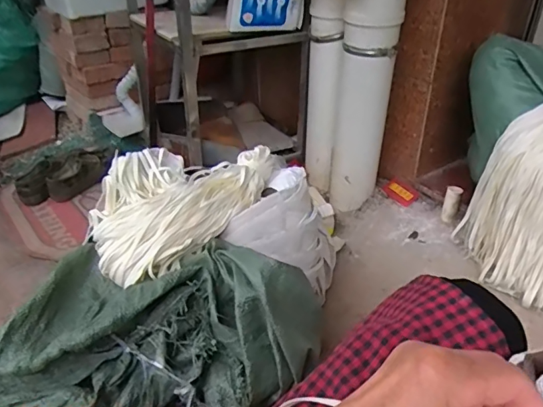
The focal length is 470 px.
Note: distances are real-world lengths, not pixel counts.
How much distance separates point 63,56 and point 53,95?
29.6 cm

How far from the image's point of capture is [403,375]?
225 mm

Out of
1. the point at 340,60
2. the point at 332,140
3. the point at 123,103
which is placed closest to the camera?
the point at 340,60

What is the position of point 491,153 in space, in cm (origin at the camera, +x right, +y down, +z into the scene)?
(39.4, -9.0, 84.4)

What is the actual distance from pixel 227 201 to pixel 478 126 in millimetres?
505

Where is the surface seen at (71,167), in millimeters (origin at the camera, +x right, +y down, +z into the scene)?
(-572, -103, 1311)

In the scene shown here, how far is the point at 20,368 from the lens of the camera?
1.905 ft

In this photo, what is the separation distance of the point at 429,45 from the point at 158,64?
0.856 meters

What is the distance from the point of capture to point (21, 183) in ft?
4.118

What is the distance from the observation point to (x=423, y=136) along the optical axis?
3.481 feet

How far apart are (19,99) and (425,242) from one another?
1537 mm

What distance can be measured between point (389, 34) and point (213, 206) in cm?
49.9

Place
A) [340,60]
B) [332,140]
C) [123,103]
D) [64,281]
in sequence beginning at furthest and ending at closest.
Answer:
[123,103] → [332,140] → [340,60] → [64,281]

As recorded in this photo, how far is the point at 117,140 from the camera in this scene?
1.505 metres

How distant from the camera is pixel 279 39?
116.7cm

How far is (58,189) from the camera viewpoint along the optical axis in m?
1.276

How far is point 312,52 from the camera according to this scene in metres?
1.091

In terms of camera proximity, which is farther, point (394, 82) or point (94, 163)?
point (94, 163)

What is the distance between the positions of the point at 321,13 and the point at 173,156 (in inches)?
18.32

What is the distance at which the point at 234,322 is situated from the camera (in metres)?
0.627

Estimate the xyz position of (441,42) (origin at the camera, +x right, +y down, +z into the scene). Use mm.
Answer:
(336, -318, 929)

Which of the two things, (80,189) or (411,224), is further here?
(80,189)
